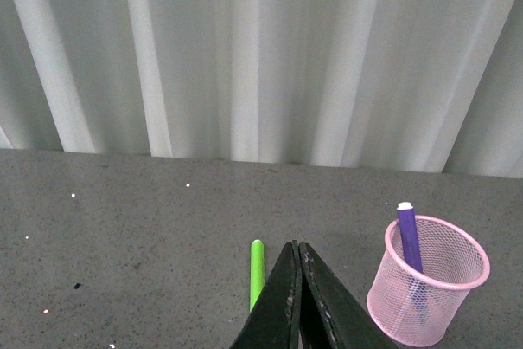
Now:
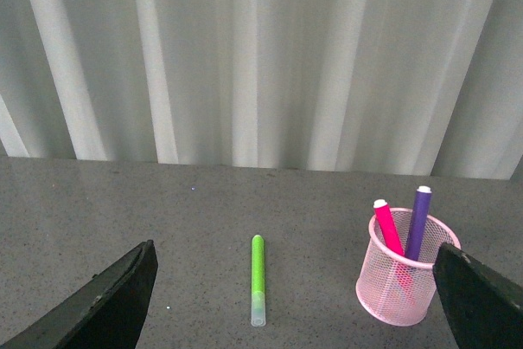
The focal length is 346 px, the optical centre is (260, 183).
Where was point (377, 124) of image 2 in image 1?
[387, 117]
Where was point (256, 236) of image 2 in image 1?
[255, 241]
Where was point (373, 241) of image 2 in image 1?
[388, 253]
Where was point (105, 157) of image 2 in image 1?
[93, 148]
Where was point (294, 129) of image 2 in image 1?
[297, 122]
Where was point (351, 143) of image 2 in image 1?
[359, 137]
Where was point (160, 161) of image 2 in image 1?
[153, 154]
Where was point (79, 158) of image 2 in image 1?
[65, 149]
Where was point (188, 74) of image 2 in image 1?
[182, 60]
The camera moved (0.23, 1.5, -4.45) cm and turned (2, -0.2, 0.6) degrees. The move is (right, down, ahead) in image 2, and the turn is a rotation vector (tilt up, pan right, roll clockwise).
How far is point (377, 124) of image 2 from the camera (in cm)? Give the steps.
Match in image 1: (387, 117)
Lens distortion: small
With the camera's turn undone = (387, 117) rotated by (-2, 0.2, -0.6) degrees = (387, 128)
Parallax in x = 387 - 377 = 10 px
Pixels from centre = 387 - 260 = 127 px
Depth = (focal length * move right - pixels from centre * move ahead) / parallax = (346 * 0.23 - 127 * (-4.45)) / 10 = (79.58 - (-565.15)) / 10 = 644.73 / 10 = 64.5 cm
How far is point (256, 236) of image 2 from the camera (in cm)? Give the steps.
Match in image 1: (255, 241)
Lens distortion: small
With the camera's turn undone = (255, 241) rotated by (-2, 0.2, -0.6) degrees = (257, 254)
Parallax in y = 254 - 236 = 18 px
Pixels from centre = 254 - 183 = 71 px
Depth = (focal length * move down - pixels from centre * move ahead) / parallax = (346 * 1.5 - 71 * (-4.45)) / 18 = (519 - (-315.95)) / 18 = 834.95 / 18 = 46.4 cm
